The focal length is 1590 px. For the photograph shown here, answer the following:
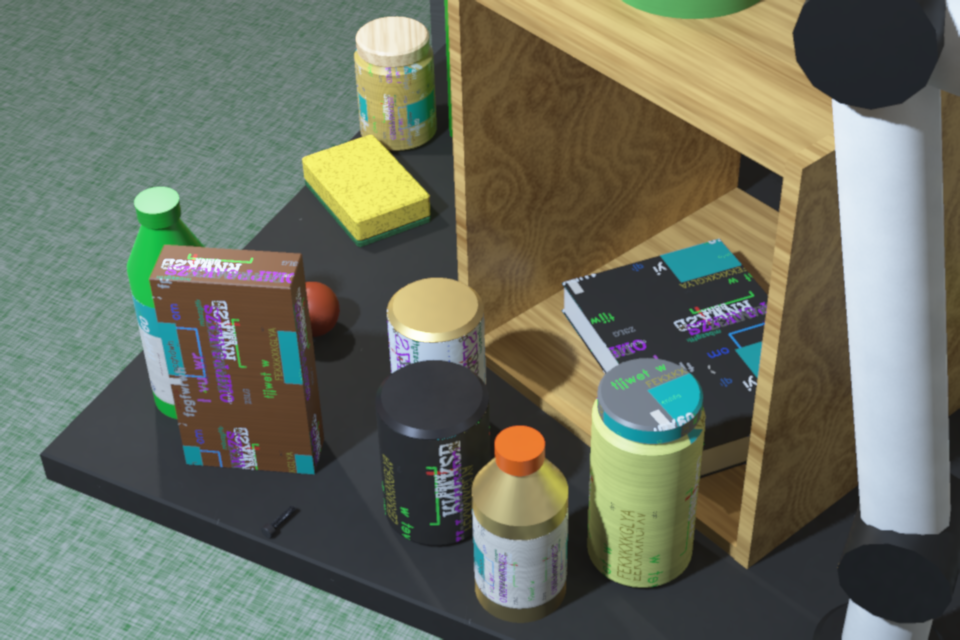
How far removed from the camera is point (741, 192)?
1.355 meters

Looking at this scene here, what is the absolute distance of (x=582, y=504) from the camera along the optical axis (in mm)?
1105

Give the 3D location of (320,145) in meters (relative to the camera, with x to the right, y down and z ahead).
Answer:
(-0.287, -0.314, 2.869)

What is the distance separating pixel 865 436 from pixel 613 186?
444mm

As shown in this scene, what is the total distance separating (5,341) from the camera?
97.78 inches

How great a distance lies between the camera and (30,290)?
257.7 centimetres

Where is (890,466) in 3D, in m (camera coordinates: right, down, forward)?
(0.216, 0.077, 0.838)

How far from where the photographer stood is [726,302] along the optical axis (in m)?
1.203

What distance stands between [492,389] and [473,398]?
0.166 meters

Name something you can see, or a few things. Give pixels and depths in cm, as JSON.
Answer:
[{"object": "can", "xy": [432, 448], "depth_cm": 101.3}, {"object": "sponge", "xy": [366, 190], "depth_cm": 133.9}]

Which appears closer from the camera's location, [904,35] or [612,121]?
[904,35]

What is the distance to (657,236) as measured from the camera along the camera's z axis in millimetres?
1312

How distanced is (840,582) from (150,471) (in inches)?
19.80

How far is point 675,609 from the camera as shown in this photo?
103.5 centimetres

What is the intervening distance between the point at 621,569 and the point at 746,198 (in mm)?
432

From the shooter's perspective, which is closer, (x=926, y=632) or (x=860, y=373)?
(x=860, y=373)

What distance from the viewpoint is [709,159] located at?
1310 mm

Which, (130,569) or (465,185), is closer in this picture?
(465,185)
